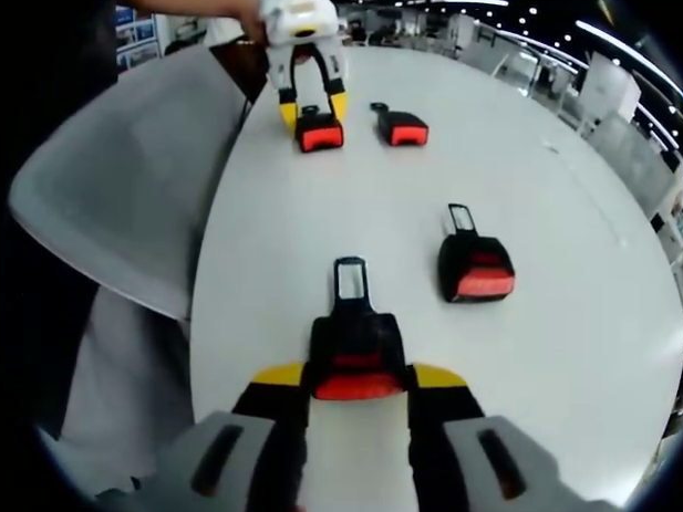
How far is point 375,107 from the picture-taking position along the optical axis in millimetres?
321

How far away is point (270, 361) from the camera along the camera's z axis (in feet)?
0.425

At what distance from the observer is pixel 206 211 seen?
231 mm

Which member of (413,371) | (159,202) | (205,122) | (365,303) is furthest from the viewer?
(205,122)

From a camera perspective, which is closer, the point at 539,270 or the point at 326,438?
the point at 326,438

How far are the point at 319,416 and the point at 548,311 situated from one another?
0.194 m

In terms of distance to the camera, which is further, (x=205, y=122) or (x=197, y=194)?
(x=205, y=122)

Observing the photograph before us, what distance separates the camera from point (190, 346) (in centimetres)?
13.2

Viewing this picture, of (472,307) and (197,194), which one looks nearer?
(472,307)

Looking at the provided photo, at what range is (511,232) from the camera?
0.589ft

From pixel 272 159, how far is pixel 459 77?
837 millimetres

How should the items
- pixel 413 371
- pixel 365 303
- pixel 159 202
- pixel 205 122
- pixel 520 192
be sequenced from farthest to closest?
pixel 205 122, pixel 520 192, pixel 159 202, pixel 365 303, pixel 413 371

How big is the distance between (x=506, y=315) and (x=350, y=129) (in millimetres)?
279

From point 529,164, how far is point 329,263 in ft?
1.148

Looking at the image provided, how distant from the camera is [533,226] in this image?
0.185 m

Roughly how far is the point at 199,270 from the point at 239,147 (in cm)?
19.1

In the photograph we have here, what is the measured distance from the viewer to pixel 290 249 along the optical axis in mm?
174

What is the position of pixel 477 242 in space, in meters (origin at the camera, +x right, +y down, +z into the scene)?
(0.093, -0.010, 0.140)

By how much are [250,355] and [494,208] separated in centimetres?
24.9

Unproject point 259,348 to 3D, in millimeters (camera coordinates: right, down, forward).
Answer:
(-52, 58, 133)

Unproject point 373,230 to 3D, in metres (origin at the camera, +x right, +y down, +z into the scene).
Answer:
(0.025, -0.020, 0.182)

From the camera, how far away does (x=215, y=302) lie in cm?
15.1

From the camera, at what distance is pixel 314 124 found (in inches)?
9.05
